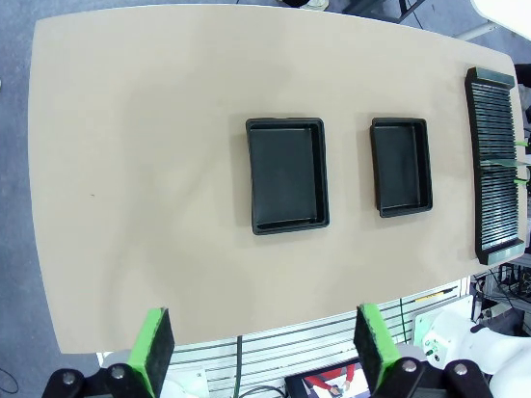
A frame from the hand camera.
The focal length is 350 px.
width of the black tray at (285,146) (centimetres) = 12.8
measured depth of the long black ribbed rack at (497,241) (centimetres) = 75.1
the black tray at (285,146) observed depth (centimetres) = 59.9
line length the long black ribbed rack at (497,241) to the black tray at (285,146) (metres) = 0.617
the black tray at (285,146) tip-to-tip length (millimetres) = 188
